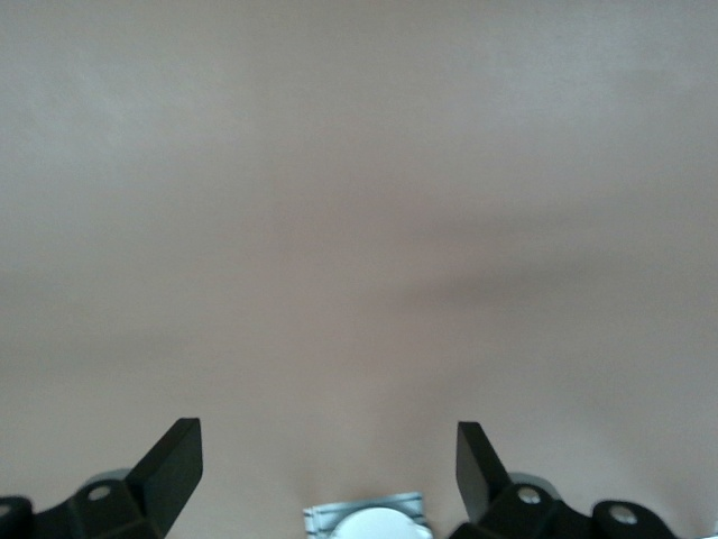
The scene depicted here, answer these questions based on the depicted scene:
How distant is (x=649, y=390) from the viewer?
2.350 feet

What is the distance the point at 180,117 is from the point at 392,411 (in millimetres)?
509

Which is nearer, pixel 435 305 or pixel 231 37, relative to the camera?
pixel 231 37

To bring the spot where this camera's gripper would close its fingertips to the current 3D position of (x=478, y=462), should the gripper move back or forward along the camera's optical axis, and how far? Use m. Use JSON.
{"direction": "back", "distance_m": 0.044}

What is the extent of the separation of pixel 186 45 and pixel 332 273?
0.33 metres

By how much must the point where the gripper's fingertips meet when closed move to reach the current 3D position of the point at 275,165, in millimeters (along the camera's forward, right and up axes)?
(391, -100, 195)

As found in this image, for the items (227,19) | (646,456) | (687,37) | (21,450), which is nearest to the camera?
(227,19)

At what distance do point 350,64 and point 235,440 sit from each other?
0.56 m

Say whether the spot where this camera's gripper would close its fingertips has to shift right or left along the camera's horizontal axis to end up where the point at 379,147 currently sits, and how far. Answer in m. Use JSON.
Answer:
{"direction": "right", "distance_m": 0.034}

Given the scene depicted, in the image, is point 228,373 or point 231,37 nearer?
point 231,37

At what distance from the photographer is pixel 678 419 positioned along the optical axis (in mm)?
739

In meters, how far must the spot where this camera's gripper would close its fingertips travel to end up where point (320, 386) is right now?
0.50

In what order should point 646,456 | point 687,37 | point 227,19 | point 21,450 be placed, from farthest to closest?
point 646,456
point 21,450
point 687,37
point 227,19

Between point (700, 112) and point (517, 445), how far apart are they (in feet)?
1.85

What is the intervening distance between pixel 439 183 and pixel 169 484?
1.699 ft

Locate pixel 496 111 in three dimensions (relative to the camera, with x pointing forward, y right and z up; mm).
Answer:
(566, 176, 209)

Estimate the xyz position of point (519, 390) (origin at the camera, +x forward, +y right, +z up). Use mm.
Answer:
(688, 252, -189)

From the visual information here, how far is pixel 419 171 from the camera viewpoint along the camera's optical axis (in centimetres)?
57.6

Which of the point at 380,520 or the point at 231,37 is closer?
the point at 231,37

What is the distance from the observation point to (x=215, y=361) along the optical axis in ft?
2.04

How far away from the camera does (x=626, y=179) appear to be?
2.001ft

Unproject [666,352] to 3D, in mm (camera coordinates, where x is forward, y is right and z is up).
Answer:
(699, 496, -131)

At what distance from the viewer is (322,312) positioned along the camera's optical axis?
61.7cm

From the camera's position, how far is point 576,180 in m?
0.60

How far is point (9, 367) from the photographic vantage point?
1.936 ft

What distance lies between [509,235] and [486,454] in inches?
20.94

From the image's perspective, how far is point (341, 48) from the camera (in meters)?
0.53
